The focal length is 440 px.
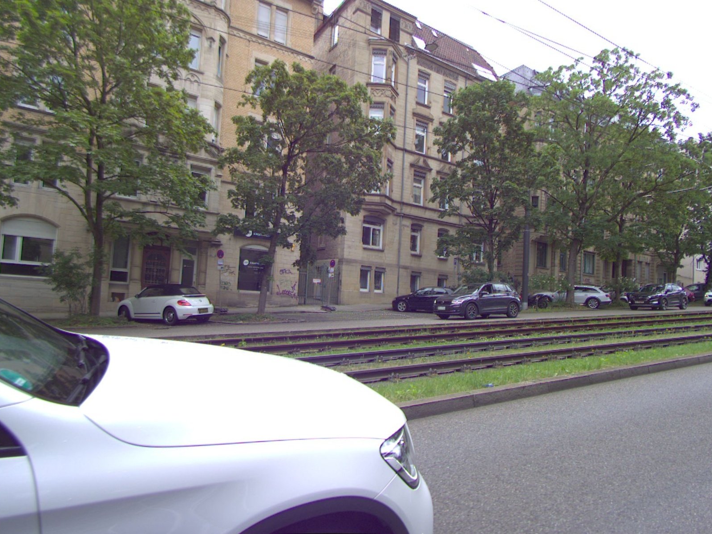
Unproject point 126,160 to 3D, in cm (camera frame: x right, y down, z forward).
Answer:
(-685, -304, 1271)

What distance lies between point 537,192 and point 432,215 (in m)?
11.1

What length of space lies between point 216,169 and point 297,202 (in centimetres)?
445

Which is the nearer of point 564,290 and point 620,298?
point 564,290

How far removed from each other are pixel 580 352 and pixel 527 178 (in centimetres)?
1897

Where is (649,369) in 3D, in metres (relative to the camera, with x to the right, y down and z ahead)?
(4.67, 1.58, 7.28)

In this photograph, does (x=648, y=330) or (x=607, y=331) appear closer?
(x=607, y=331)

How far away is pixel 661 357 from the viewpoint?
7.70 meters

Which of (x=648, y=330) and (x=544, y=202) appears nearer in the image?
(x=648, y=330)

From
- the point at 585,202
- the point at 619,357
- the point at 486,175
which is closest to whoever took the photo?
the point at 619,357

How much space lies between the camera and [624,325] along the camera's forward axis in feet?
47.7

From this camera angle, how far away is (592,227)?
90.2 ft

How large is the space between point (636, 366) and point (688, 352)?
201cm

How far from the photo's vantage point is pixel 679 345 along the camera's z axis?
9.40 m

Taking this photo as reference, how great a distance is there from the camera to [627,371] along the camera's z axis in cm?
702

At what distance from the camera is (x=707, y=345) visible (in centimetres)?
945

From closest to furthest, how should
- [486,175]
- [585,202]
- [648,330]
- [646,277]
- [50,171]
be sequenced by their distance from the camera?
[50,171], [648,330], [486,175], [585,202], [646,277]

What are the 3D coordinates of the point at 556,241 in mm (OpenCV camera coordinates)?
(14830, -1833, 33522)

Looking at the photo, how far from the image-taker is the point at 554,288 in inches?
1241

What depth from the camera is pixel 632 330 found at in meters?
12.7

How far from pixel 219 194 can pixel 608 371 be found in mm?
19965

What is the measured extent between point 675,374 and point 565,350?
2.11 meters

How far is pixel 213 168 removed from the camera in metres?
21.5
